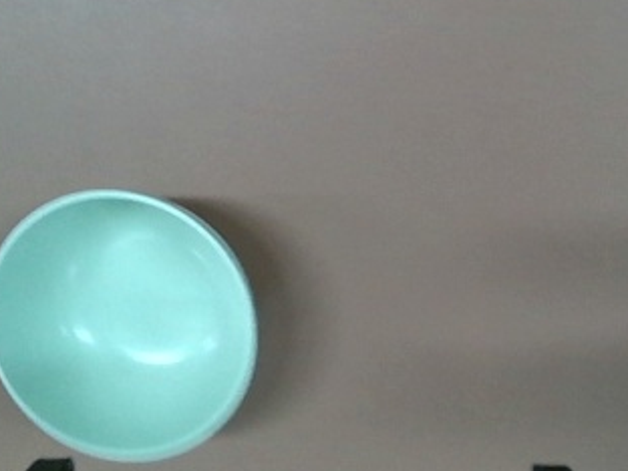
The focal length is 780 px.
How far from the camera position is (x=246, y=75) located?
403 mm

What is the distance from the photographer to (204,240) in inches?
16.05

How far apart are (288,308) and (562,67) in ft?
0.62

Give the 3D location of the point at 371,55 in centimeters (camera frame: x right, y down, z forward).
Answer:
(2.9, -9.1, 39.0)

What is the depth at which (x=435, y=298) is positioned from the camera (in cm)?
41.2

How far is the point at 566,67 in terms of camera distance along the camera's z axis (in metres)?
0.38

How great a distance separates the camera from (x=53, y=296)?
415 millimetres

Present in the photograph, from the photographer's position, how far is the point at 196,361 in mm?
426

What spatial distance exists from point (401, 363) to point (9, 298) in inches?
8.01

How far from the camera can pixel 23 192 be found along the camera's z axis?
437 mm

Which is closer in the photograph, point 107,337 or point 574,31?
point 574,31

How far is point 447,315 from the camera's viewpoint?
1.354ft

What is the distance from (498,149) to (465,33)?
61 mm

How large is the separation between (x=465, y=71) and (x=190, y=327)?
0.655 ft

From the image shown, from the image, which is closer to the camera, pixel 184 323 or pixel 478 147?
pixel 478 147

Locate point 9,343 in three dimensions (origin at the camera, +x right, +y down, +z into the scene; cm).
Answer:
(-15.2, 5.3, 40.0)

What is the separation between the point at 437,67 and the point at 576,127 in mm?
76

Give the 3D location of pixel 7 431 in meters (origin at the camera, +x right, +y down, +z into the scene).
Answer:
(-0.178, 0.114, 0.470)

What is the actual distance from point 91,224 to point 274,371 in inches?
4.97

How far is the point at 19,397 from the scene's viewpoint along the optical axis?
0.40m
